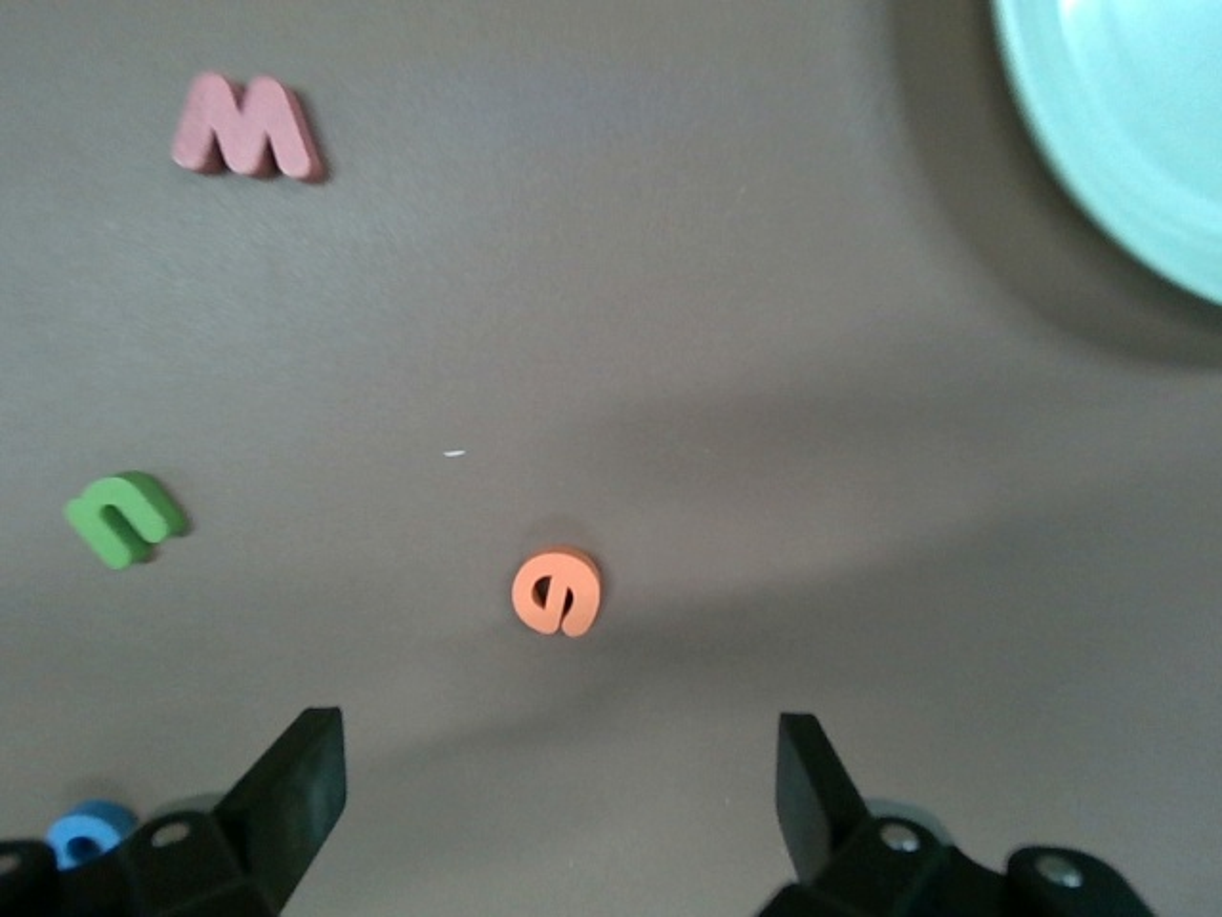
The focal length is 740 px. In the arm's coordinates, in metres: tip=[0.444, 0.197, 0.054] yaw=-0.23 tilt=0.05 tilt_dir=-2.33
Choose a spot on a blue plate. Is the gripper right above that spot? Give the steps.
Blue plate: pixel (1114, 77)
Spot straight below the gripper: (582, 634)
Offset right in the image ≈ 0.139 m
Offset up in the image ≈ 0.151 m
Image right, in the arm's axes = (cos(yaw), sin(yaw)) = (cos(-0.23), sin(-0.23)) = (0.974, -0.228)
Image up, in the arm's axes = (-sin(yaw), cos(yaw)) = (0.228, 0.974)
Move = offset right × image right + offset up × image up = 0.139 × (0.974, -0.228) + 0.151 × (0.228, 0.974) = (0.170, 0.115) m
Goal = tip + move = (0.444, 0.197) + (0.170, 0.115) = (0.614, 0.312) m
Distance to move = √(0.170² + 0.115²) = 0.205 m
Lined up (within 0.02 m)? 0.205 ≥ 0.02, so no
